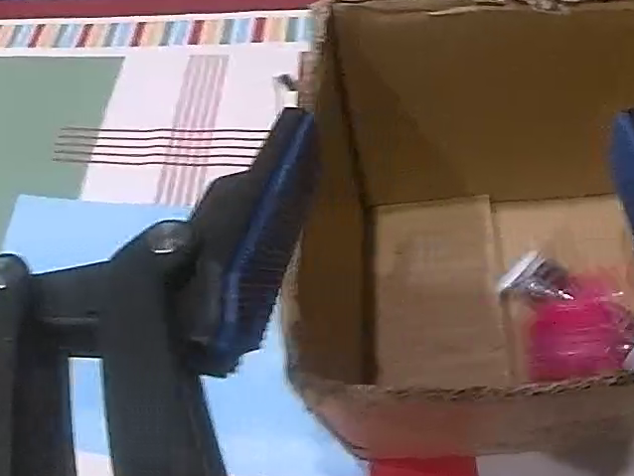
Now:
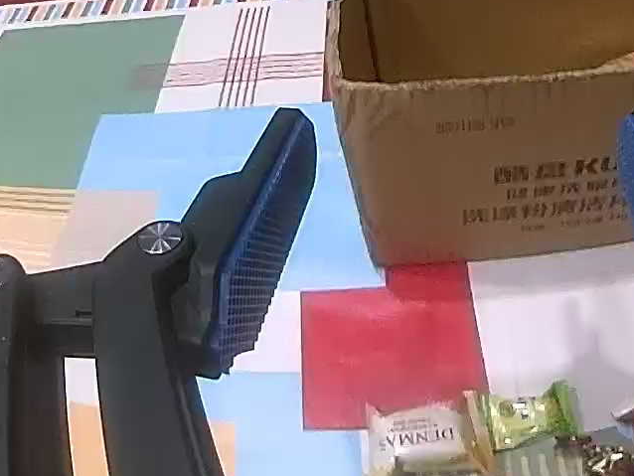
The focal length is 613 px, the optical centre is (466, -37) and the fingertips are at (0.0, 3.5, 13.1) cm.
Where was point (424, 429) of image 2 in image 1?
out of view
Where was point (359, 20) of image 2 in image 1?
[338, 136]
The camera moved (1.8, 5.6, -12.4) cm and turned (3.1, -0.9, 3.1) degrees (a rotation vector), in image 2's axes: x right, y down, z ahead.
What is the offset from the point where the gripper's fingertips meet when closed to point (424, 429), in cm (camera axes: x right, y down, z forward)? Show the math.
In image 1: out of view, so can't triangulate
Estimated depth ≈ 21.6 cm
Right of the camera ≈ -1.9 cm
Down from the camera ≈ 20.9 cm
Offset = (right, down, depth) - fingertips = (-1.9, 20.9, 21.6) - (0.0, 3.5, 13.1) = (-1.9, 17.4, 8.5) cm
Between the fingers? no
